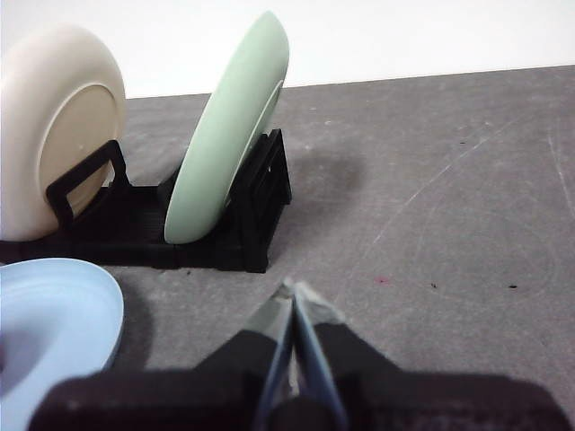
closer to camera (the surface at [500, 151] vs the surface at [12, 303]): the surface at [12, 303]
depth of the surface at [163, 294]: 32.6 cm
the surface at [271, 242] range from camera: 36.5 cm
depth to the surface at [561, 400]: 21.5 cm
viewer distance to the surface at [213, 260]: 33.8 cm
